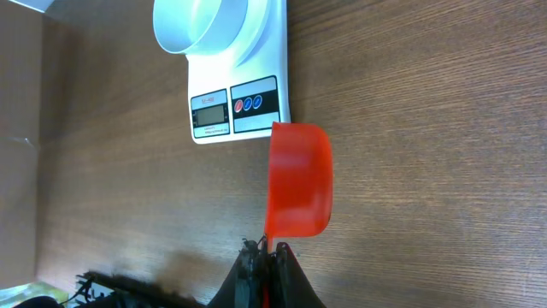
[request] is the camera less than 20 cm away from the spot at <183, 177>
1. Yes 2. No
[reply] 2
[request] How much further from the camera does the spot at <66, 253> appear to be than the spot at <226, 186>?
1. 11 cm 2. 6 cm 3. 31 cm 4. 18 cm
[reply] 3
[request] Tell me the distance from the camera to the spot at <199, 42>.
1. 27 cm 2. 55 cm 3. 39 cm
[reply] 1
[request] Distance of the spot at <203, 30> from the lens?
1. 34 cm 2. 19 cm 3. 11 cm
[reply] 1
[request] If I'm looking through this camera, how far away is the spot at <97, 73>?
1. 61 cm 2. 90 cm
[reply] 1
